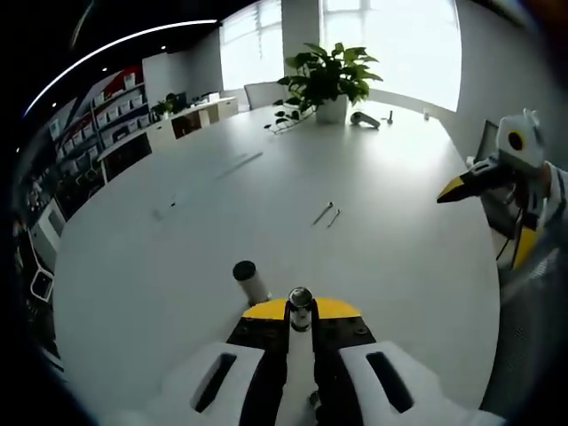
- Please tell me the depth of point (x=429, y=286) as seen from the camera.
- 17.8 centimeters
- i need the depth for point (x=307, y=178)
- 36.1 centimeters
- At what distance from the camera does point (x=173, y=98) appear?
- 233.1 centimeters
